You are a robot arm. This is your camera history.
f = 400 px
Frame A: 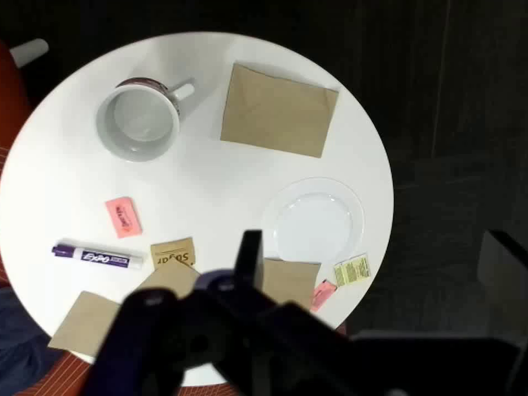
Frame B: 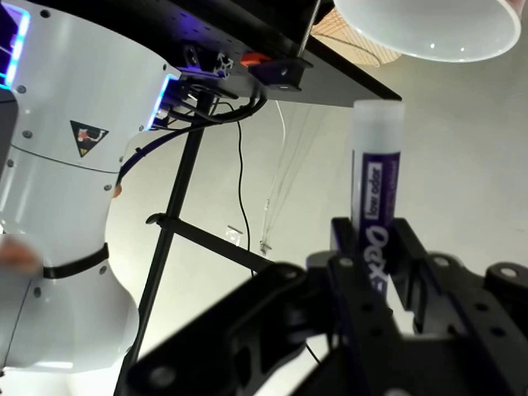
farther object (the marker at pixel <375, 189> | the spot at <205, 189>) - the spot at <205, 189>
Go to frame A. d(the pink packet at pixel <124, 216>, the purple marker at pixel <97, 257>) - 8 centimetres
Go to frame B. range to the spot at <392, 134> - 14 centimetres
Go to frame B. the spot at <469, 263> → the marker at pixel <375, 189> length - 108 centimetres
